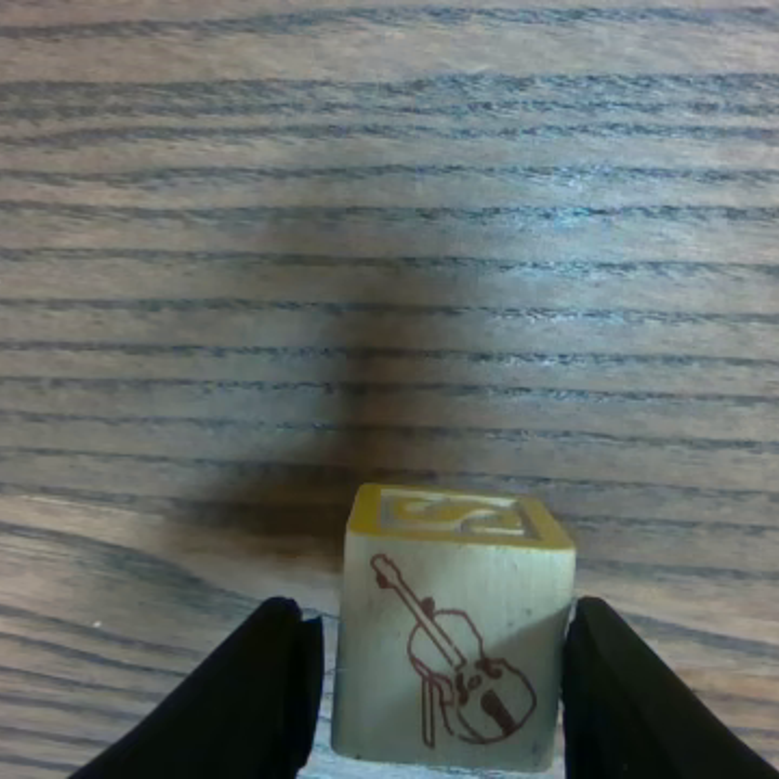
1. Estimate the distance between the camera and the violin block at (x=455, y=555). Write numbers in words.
Nine centimetres
